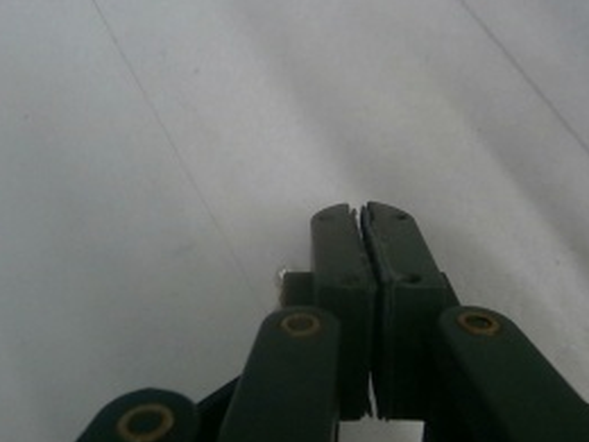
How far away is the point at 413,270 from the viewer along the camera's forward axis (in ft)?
0.260

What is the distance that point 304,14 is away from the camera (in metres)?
0.141

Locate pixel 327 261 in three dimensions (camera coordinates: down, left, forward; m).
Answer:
(0.007, -0.006, 0.083)

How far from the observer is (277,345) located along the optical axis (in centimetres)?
6.7

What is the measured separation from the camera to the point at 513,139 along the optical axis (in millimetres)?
125

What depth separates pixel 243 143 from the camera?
0.132 meters

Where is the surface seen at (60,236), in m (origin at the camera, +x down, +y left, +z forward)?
(0.004, 0.061, 0.131)

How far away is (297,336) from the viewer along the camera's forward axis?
6.9cm

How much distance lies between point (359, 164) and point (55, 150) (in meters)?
0.083

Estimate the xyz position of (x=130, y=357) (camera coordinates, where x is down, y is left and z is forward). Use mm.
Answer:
(33, 40, 121)

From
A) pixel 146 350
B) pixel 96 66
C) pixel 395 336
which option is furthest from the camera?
pixel 96 66

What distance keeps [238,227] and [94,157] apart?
0.149 ft

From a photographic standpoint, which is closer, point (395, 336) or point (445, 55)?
point (395, 336)

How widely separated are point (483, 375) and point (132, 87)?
120 millimetres

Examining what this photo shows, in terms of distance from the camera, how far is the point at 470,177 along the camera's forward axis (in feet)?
0.406

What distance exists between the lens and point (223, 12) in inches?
5.66

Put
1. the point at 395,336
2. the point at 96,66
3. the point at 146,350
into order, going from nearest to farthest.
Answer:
the point at 395,336, the point at 146,350, the point at 96,66

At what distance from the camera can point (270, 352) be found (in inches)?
2.58

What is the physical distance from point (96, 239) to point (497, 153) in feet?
0.348

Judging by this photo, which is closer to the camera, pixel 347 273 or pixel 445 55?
pixel 347 273
